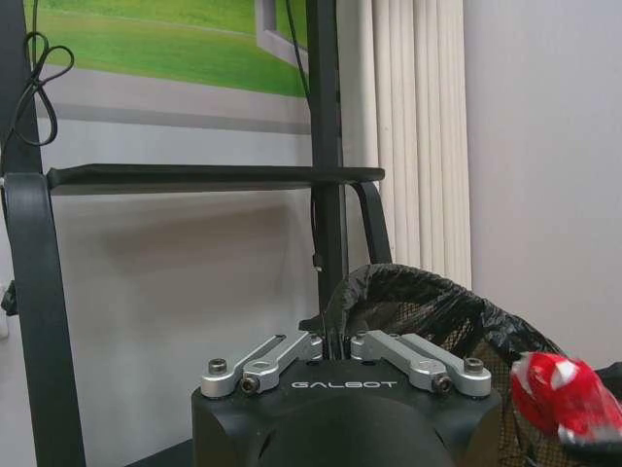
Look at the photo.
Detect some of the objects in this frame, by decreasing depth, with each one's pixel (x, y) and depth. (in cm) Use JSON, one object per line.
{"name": "beige curtain", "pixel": [402, 61], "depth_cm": 87.3}
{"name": "green picture", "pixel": [215, 43], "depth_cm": 76.5}
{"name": "black metal rack", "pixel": [56, 427], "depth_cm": 39.1}
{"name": "black trash bag", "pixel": [396, 299], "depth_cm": 28.8}

